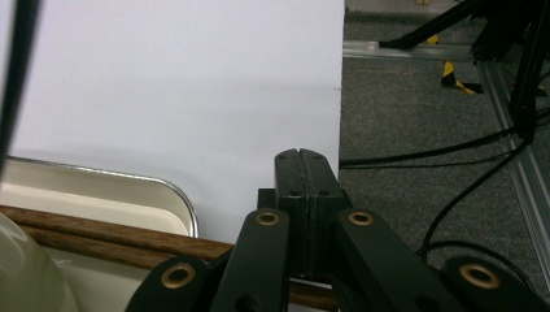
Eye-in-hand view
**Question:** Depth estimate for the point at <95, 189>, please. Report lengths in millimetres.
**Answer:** Around 134 millimetres.

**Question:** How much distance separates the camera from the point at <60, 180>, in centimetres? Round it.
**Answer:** The point at <60, 180> sits about 14 centimetres away.

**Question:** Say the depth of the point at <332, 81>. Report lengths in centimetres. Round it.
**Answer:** Depth: 17 centimetres.

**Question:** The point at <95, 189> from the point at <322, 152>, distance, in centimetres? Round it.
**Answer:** About 11 centimetres.

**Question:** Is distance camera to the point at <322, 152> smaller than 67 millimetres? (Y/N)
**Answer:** N

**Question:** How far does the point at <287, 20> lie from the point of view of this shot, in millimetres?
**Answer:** I'd estimate 208 millimetres.

